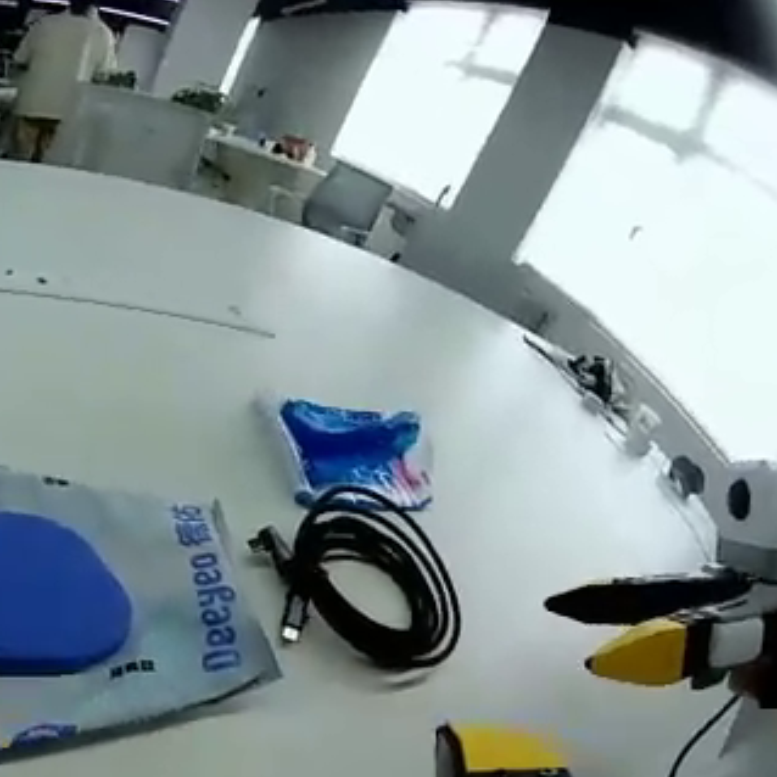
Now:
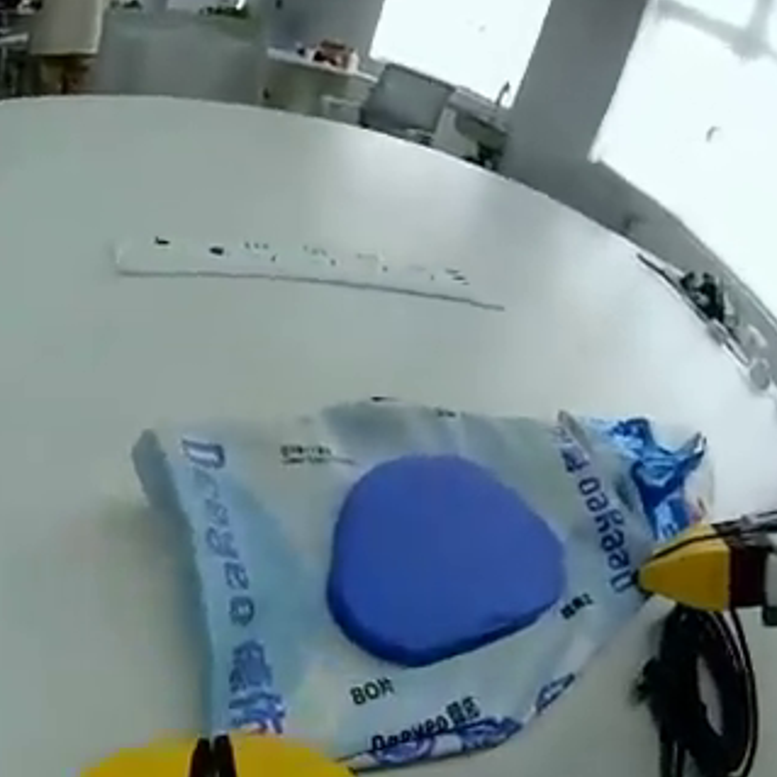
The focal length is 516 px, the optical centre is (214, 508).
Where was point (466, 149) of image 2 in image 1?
[399, 248]
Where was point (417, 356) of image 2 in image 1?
[155, 349]
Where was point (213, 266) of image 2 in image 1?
[37, 289]
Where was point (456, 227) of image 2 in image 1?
[277, 285]
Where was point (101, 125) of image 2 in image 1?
[22, 190]
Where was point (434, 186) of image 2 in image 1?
[286, 258]
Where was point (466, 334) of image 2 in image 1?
[214, 344]
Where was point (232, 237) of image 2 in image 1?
[63, 274]
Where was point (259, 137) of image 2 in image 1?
[142, 211]
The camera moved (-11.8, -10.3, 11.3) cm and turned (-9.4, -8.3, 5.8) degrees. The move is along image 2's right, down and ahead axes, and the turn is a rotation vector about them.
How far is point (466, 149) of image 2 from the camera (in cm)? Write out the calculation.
Same point in image 1: (399, 248)
Lens distortion: too large to triangulate
Estimated depth ≈ 203.0 cm
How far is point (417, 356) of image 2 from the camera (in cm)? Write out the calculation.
Same point in image 1: (155, 349)
Lens distortion: too large to triangulate
Estimated depth ≈ 25.8 cm
